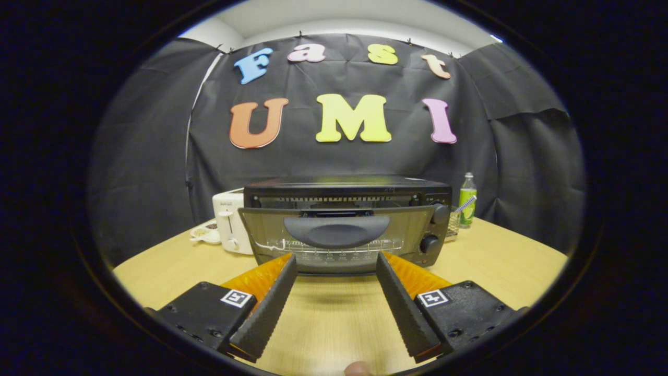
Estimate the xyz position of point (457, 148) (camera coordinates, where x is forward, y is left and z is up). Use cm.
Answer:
(72.3, -64.9, 29.2)

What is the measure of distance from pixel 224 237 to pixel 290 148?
541 mm

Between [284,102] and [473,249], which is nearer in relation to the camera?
[473,249]

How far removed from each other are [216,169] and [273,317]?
868 mm

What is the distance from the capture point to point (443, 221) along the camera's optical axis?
0.23 metres

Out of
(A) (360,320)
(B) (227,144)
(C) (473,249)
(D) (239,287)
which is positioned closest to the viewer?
(D) (239,287)

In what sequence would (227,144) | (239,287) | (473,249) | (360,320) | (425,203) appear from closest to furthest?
(239,287), (360,320), (425,203), (473,249), (227,144)

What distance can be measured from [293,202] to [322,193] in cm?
4.6

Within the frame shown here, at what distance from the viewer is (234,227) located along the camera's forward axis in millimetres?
325

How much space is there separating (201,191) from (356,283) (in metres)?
0.89

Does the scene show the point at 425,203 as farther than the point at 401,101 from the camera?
No

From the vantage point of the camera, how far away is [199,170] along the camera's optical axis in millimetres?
682

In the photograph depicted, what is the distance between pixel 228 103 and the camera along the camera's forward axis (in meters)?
0.68

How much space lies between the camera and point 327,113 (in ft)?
2.42

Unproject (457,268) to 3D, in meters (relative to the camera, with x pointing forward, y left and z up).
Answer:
(0.266, -0.256, -0.181)

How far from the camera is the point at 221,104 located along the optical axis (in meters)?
0.67

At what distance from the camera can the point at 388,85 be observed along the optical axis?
0.73 meters

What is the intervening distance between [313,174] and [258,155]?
28.6cm

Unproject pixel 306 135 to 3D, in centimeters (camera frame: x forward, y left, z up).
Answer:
(73.5, 14.6, 31.5)

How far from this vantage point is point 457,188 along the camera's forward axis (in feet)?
2.44

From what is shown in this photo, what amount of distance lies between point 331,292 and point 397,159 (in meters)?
0.68

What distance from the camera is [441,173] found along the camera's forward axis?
74.4cm

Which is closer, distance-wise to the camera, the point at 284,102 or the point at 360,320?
the point at 360,320
